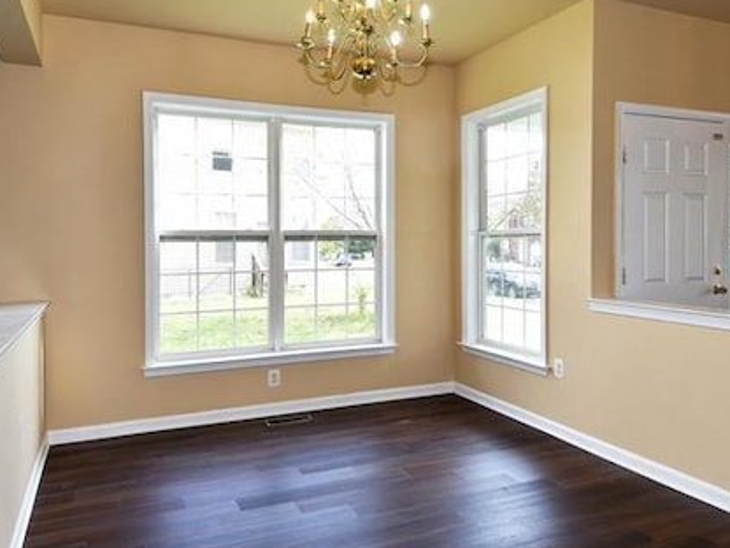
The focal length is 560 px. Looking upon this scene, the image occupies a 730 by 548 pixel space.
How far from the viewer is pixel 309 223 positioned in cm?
420

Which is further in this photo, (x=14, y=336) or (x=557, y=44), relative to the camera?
(x=557, y=44)

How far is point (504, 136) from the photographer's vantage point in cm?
425

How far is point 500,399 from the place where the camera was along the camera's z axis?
167 inches

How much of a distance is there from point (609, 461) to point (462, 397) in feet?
4.58

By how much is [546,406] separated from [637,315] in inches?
37.5

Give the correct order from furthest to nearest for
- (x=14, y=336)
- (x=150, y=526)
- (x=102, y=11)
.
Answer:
(x=102, y=11) → (x=150, y=526) → (x=14, y=336)

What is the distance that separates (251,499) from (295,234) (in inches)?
76.6

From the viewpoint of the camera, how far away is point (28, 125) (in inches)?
129

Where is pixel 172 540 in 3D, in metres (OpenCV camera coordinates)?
(-0.84, 1.15, 2.44)

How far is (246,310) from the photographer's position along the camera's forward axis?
4034mm

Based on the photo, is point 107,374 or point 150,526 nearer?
point 150,526

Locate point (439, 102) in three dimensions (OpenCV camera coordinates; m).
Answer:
(0.60, -1.40, 4.56)

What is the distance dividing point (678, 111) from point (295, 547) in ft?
11.2

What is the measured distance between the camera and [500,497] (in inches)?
114

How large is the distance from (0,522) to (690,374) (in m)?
3.16

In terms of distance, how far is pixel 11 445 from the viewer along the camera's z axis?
221cm

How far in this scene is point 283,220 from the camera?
4.08 meters

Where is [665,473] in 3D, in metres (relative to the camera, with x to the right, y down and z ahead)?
(1.57, 1.04, 3.11)

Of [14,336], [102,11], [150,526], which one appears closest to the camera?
[14,336]

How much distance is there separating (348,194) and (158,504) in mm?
2540

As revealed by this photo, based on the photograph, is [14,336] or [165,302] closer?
[14,336]

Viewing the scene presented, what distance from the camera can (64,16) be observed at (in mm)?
3321
